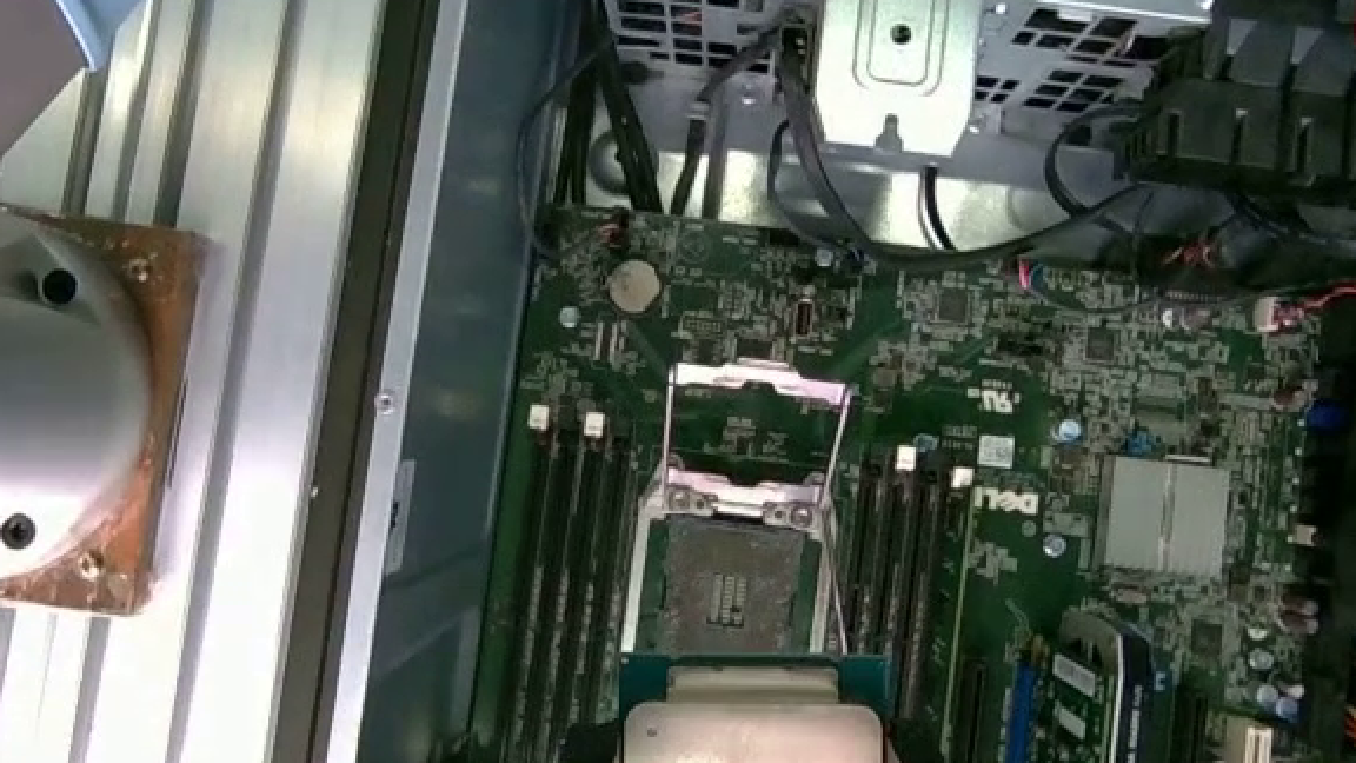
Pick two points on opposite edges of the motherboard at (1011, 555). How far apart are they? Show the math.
True size ≈ 30.6 cm
Endpoints: (500, 501), (1301, 586)
Apparent size = sqrt((1301 - 500)^2 + (586 - 501)^2) = 805 px
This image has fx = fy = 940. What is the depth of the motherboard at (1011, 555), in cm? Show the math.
Depth = focal length * true size / apparent size = 940 * 30.6 / 805 = 35.7 cm
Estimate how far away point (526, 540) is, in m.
0.354
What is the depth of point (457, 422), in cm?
29.0
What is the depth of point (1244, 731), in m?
0.339
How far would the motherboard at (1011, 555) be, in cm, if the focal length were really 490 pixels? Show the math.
Depth = focal length * true size / apparent size = 490 * 30.6 / 805 = 18.6 cm
